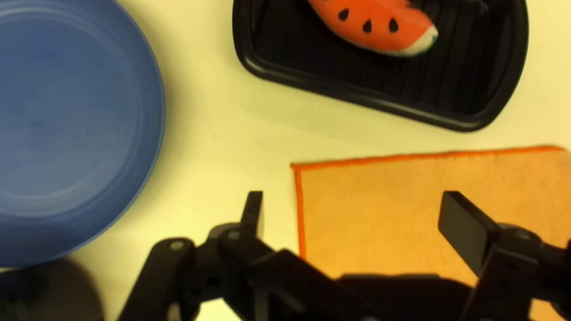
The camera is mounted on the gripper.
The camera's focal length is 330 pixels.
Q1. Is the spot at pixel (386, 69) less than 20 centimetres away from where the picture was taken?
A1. Nope.

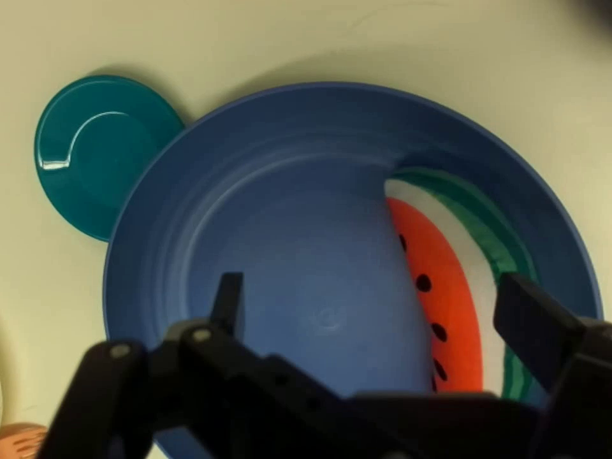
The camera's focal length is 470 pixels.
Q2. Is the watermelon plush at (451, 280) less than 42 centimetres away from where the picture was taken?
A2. Yep.

